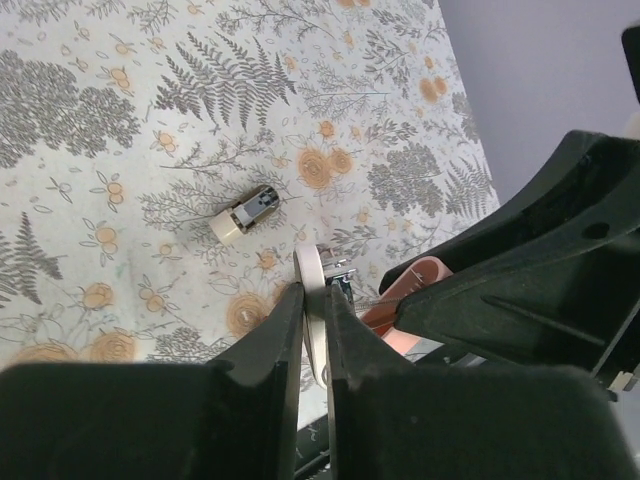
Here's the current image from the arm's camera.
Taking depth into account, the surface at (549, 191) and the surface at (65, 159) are 30.4 cm apart.
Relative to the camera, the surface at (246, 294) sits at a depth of 33.8 cm.
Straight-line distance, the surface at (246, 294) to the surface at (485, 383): 31.6 cm.
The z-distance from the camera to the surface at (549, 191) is 16.9 cm.
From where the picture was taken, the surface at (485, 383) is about 3.3 cm away.
